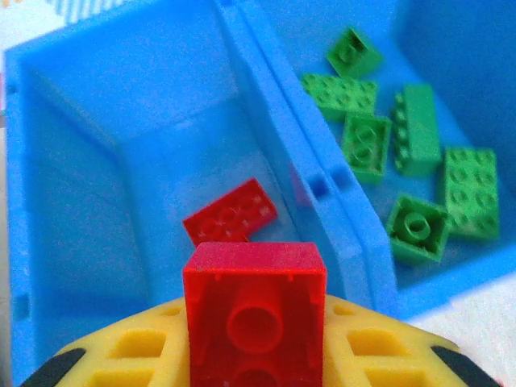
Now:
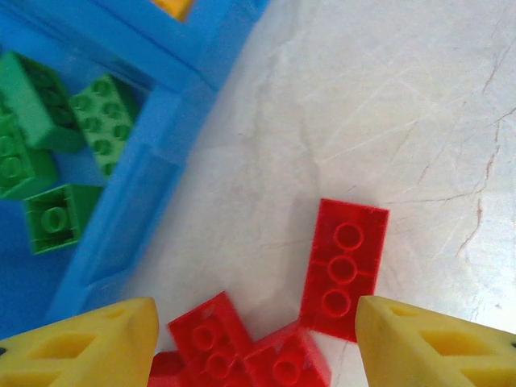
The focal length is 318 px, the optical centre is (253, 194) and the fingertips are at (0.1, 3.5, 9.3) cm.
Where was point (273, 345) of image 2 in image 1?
out of view
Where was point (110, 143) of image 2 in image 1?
[467, 197]
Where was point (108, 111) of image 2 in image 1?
[478, 175]
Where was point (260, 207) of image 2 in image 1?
out of view
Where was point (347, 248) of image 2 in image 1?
out of view
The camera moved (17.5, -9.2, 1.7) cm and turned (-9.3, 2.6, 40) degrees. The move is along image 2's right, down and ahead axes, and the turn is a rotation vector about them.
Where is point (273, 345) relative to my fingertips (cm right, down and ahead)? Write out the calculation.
In image 1: out of view, so can't triangulate
Estimated depth ≈ 15.8 cm
Right of the camera = (x - centre x) * depth / focal length = (273 - 253) * 15.8 / 318 = 1.0 cm
Down from the camera = (y - centre y) * depth / focal length = (345 - 194) * 15.8 / 318 = 7.5 cm
Offset = (right, down, depth) - fingertips = (1.0, 7.5, 15.8) - (0.1, 3.5, 9.3) = (0.9, 4.0, 6.5) cm
Would closing now pinch that exact spot? no
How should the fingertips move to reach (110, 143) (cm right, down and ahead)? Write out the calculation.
In image 1: (467, 197)
Lens distortion: small
Without the rotation = (467, 197) rotated by (9.3, -2.6, -40) degrees = (391, 12)
Disparity in x = 391 - 110 = 281 px
Pixels from centre = 391 - 253 = 138 px
Depth = (focal length * move right - pixels from centre * move ahead) / disparity = (318 * 17.5 - 138 * 1.7) / 281 = (5565 - 234.6) / 281 = 5330.4 / 281 = 19.0 cm
Right of the camera = (x - centre x) * depth / focal length = (110 - 253) * 19.0 / 318 = -8.5 cm
Down from the camera = (y - centre y) * depth / focal length = (143 - 194) * 19.0 / 318 = -3.0 cm
Offset = (right, down, depth) - fingertips = (-8.5, -3.0, 19.0) - (0.1, 3.5, 9.3) = (-8.6, -6.5, 9.7) cm
Would closing now pinch that exact spot? no
